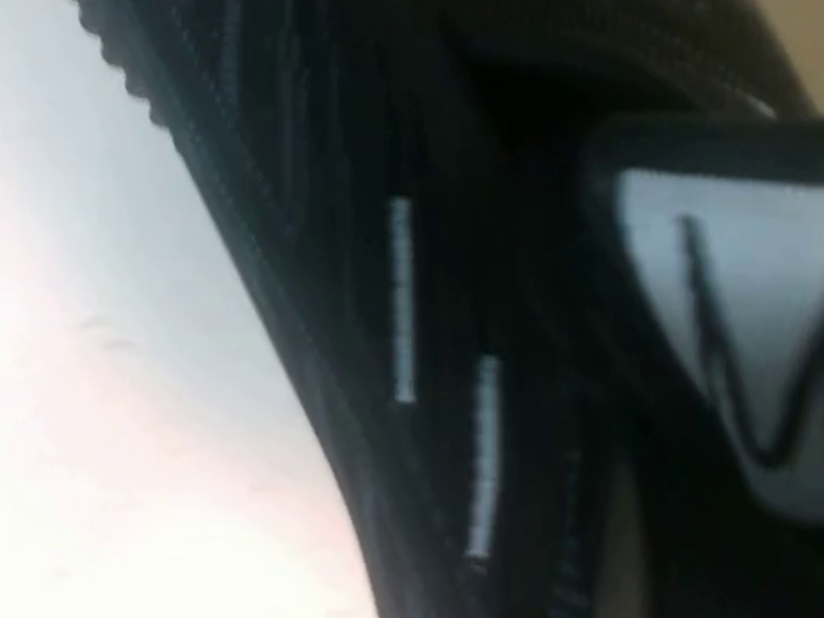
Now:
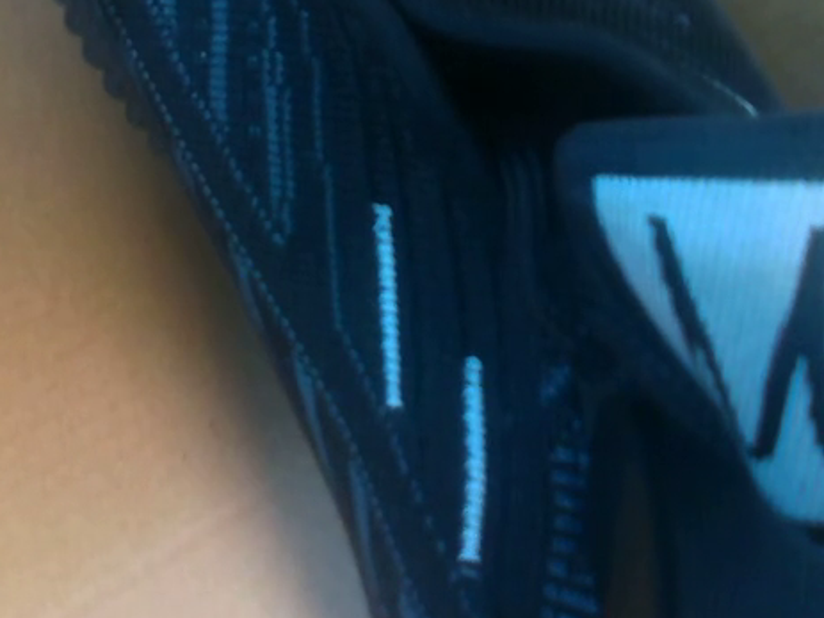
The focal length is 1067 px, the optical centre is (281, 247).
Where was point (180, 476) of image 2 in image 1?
out of view
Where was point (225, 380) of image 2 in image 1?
out of view
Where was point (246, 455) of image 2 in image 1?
out of view
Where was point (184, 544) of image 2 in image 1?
out of view
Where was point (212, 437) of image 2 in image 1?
out of view
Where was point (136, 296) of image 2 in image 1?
out of view
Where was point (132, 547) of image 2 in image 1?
out of view
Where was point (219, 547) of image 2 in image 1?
out of view
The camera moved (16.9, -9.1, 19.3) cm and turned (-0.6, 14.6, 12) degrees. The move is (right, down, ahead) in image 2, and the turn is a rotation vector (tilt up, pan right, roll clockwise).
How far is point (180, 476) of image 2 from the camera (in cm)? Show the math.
Same point in image 1: out of view, so can't triangulate
Depth ≈ 20.9 cm
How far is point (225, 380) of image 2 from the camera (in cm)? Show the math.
Same point in image 1: out of view, so can't triangulate
Depth ≈ 21.4 cm
